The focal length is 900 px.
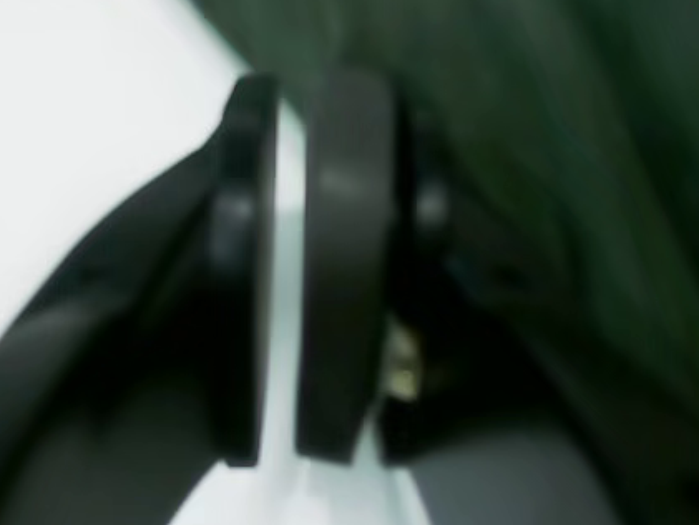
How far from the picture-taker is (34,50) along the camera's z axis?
6.18 inches

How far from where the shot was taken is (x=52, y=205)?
0.156 meters

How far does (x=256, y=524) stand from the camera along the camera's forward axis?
0.502ft

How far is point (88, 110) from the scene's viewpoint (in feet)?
0.510

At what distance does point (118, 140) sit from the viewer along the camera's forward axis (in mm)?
155

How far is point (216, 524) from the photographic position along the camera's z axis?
0.154m

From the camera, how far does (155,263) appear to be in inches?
3.30

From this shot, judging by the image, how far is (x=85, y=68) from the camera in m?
0.156

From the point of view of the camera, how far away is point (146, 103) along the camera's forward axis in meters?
0.154
